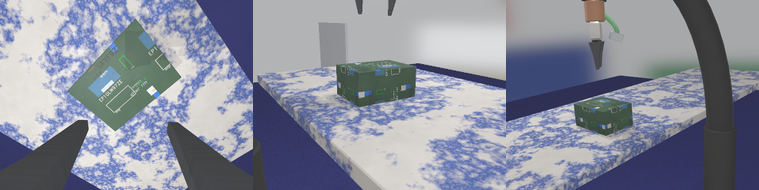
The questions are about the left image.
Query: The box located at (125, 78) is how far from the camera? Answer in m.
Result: 0.20 metres
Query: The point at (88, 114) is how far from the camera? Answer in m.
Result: 0.30 metres
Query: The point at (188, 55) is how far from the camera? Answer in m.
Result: 0.26 metres
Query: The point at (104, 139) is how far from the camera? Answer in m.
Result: 0.33 metres
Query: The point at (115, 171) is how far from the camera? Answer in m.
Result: 0.38 metres
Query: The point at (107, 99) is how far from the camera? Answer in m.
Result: 0.21 metres
